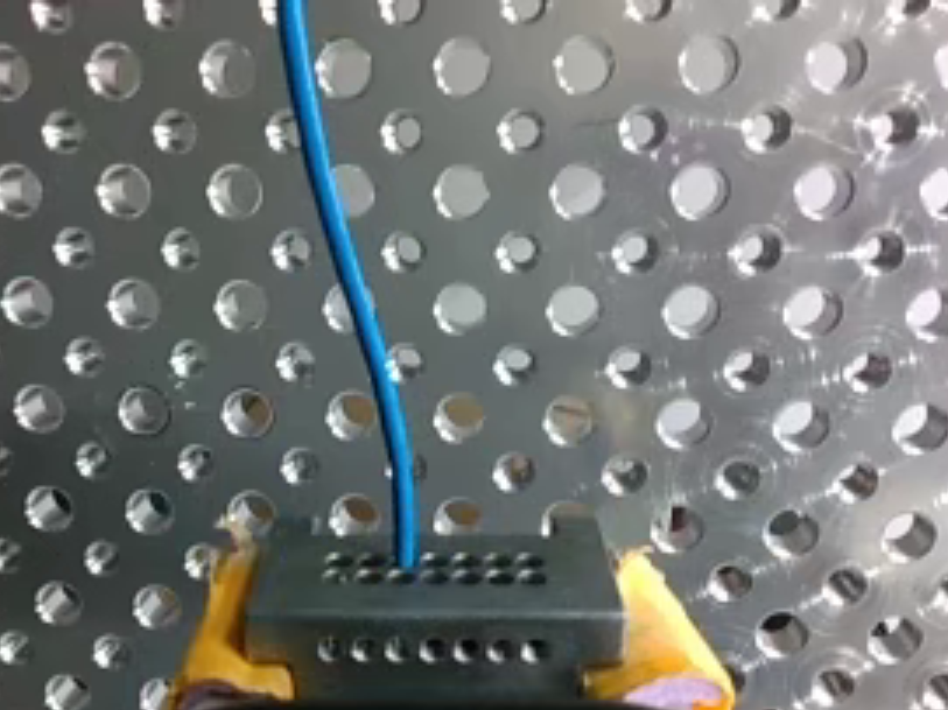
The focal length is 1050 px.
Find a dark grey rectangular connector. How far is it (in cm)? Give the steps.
Position in the image: (487, 624)
Opposite edges: (250, 608), (620, 608)
Size in pixels = 620 - 250 = 370 px
Physical size: about 4.4 cm
Distance from the camera = focal length * physical size / size in pixels = 1050 * 4.4 / 370 = 12.5 cm
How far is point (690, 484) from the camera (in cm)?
19.2
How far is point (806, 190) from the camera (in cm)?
17.6
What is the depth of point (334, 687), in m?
0.127
